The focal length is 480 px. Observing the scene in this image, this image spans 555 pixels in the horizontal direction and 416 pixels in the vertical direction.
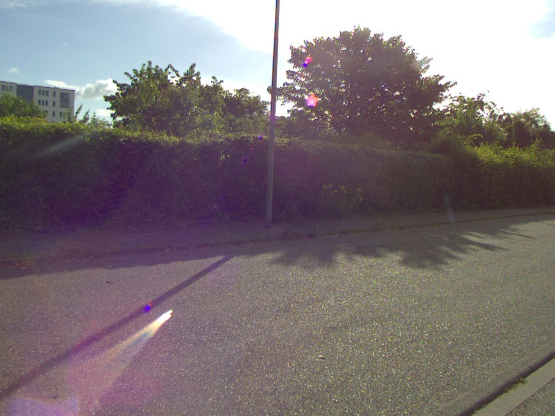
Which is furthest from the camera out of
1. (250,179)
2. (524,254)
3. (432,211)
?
(432,211)

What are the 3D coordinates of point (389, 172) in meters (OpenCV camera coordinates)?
(3.62, -1.13, 16.05)

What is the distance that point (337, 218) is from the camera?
13.2 meters

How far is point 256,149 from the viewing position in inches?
453

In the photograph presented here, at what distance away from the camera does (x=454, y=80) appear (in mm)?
26311

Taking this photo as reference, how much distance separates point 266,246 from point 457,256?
3.51 metres

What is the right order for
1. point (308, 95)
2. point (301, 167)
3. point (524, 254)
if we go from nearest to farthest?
point (524, 254) → point (301, 167) → point (308, 95)

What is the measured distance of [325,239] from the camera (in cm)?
1011

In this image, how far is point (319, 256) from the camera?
8265 millimetres

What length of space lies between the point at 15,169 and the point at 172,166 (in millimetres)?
3043

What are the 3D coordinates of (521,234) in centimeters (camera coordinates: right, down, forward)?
(629, 64, 1322)

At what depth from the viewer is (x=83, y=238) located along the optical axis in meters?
7.79

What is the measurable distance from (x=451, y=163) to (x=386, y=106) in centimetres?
1201

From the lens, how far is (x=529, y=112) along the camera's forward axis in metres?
34.4

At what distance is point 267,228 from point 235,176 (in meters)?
1.49

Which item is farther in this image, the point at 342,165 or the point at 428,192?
the point at 428,192

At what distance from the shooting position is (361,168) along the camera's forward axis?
47.1 feet

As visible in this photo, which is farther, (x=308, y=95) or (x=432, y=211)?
(x=308, y=95)

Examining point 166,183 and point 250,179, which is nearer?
point 166,183

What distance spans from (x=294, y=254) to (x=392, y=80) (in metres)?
19.3

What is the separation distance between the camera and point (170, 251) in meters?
7.70

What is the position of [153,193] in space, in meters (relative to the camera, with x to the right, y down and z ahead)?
(-2.81, -0.30, 10.58)

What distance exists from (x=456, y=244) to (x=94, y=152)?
781 cm
